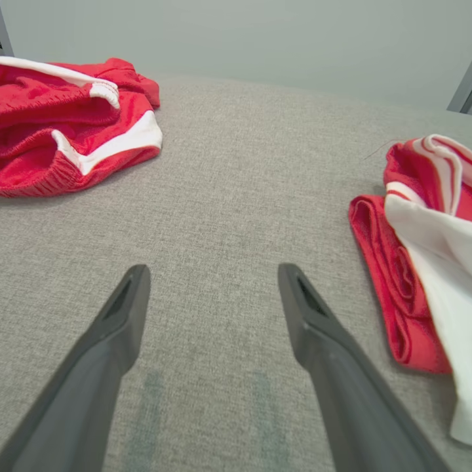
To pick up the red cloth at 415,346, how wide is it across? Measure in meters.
Just about 0.020 m.
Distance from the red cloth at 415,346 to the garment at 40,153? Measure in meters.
It comes to 0.255 m.
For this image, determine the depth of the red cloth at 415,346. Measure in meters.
About 0.140 m.
